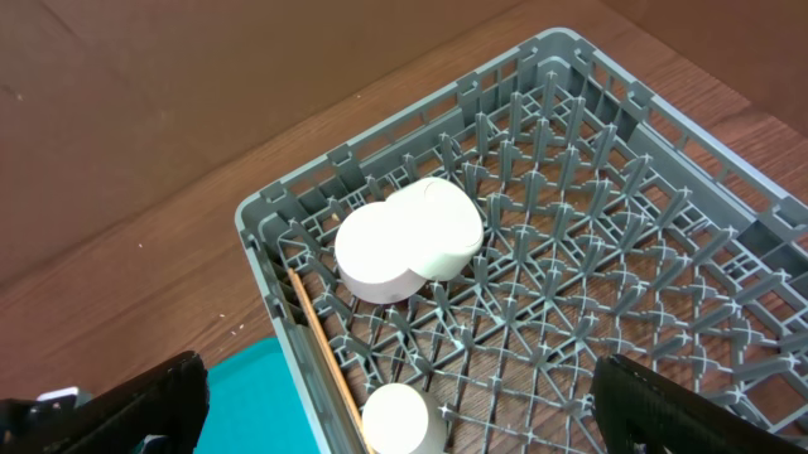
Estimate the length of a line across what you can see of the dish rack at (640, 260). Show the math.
True span ≈ 57.8 cm
Edges: (243, 240), (797, 240)
Apparent span = 797 - 243 = 554 px
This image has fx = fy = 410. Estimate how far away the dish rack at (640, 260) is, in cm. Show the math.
Depth = focal length * true span / apparent span = 410 * 57.8 / 554 = 42.8 cm
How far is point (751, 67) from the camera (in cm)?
51.5
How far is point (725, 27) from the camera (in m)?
0.52
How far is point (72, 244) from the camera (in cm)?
66.4
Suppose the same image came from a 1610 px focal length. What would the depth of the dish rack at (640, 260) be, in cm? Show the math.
Depth = focal length * true span / apparent span = 1610 * 57.8 / 554 = 168.0 cm
